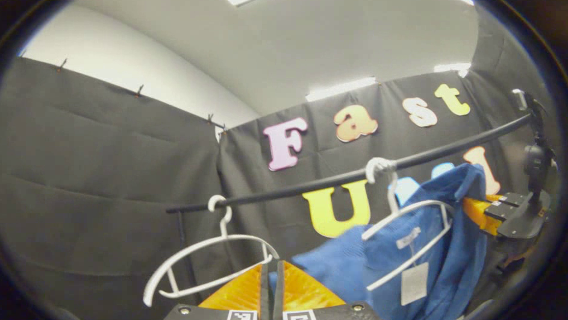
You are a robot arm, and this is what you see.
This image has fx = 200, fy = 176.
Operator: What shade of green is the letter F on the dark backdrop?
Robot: It's pink or lilac, not green.
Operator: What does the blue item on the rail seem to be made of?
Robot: Fabric
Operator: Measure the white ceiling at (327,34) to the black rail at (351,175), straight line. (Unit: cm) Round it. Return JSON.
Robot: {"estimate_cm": 226}
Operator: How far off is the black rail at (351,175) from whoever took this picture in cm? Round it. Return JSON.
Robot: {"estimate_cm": 30}
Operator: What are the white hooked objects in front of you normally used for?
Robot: Hanging up clothes
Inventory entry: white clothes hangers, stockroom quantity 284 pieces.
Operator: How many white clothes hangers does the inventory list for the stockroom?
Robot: The inventory lists 284 pieces.
